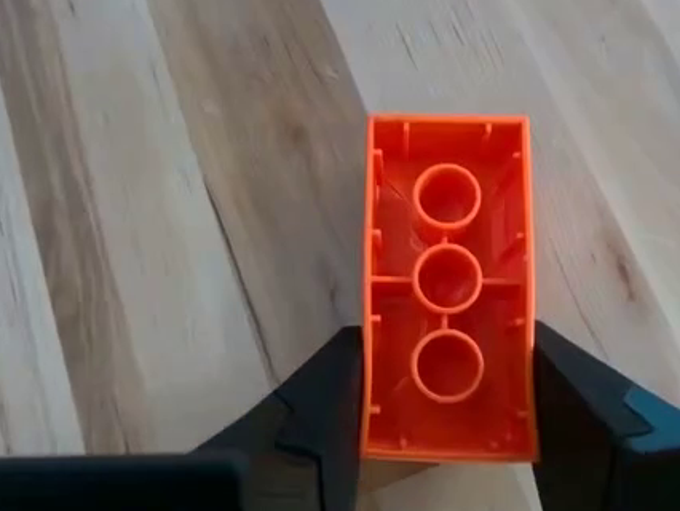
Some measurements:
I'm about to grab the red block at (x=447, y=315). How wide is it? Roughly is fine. 0.03 meters.
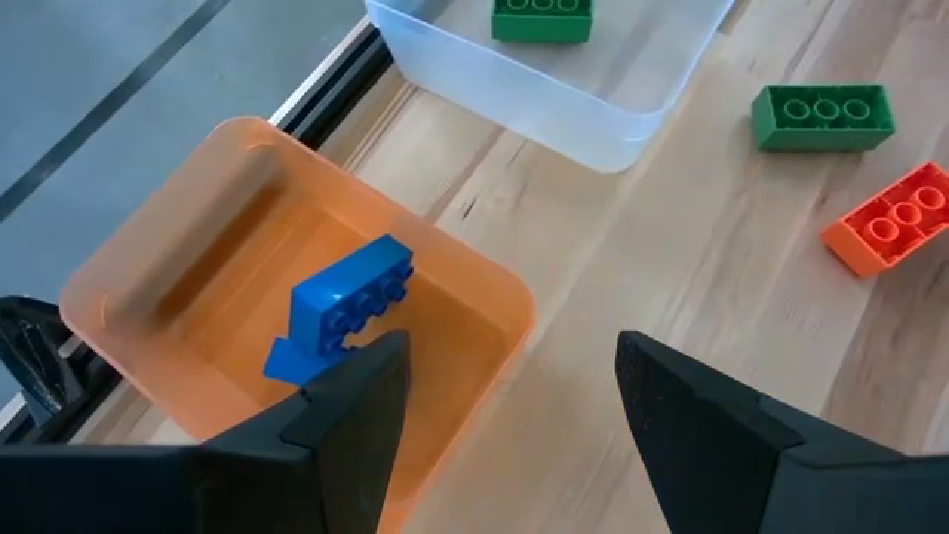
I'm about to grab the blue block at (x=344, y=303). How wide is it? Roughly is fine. 0.03 meters.
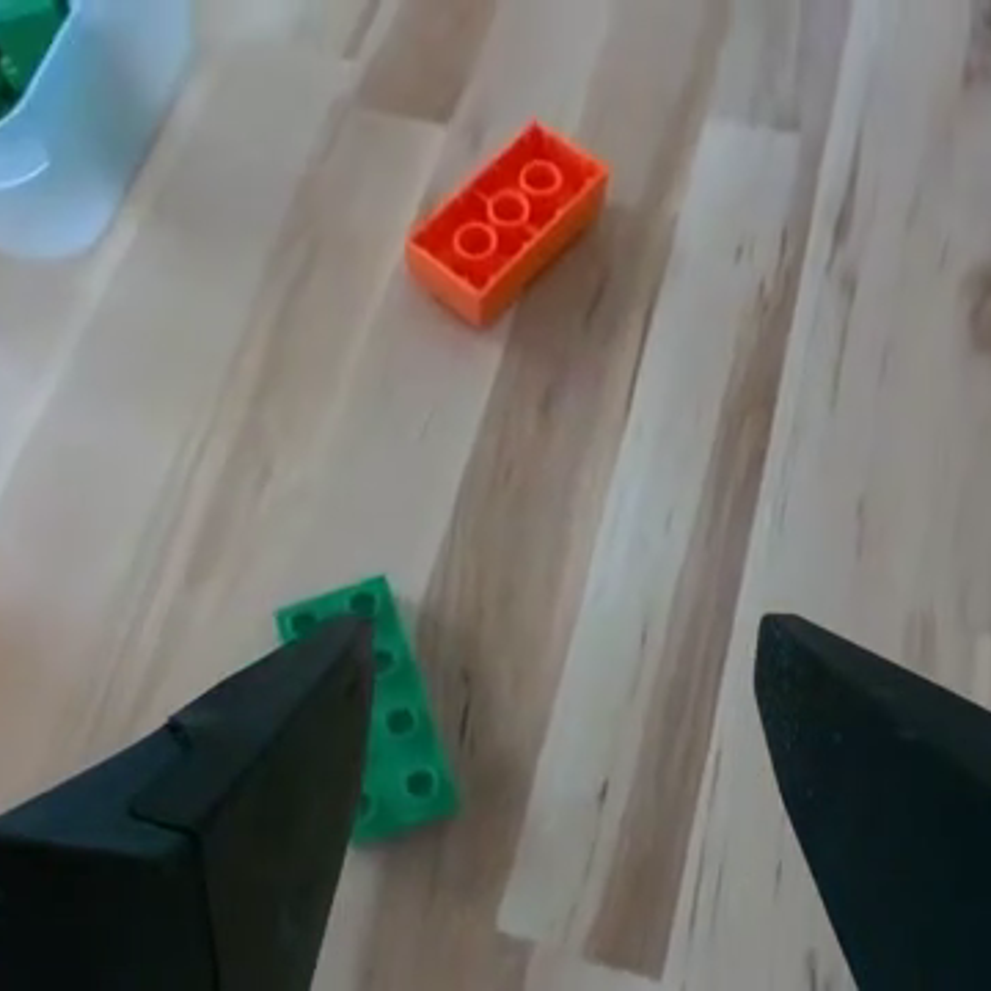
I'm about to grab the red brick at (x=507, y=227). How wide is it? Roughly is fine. 0.04 meters.
